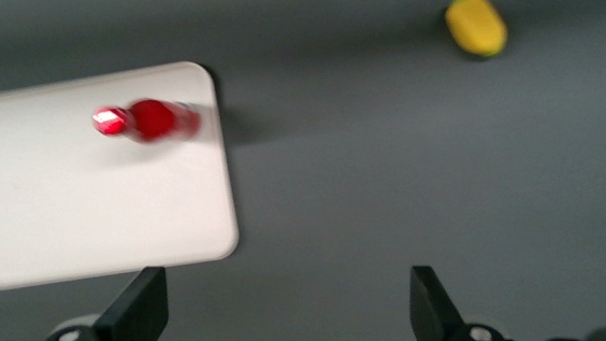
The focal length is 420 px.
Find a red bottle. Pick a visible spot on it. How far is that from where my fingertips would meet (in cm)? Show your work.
Where the fingertips would meet: at (284, 274), depth ≈ 15.5 cm
Red bottle: at (148, 121), depth ≈ 42.7 cm
Forward = object depth − fingertip depth = 42.7 − 15.5 = 27.2 cm
Right of the fingertips ≈ -15.7 cm
Down from the fingertips ≈ -6.4 cm
Straight-line distance = √(forward² + right² + down²) = √(27.2² + (-15.7)² + (-6.4)²) = 32.1 cm
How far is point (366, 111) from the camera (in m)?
0.55
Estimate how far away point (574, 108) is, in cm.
53.8
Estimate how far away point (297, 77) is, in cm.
55.6
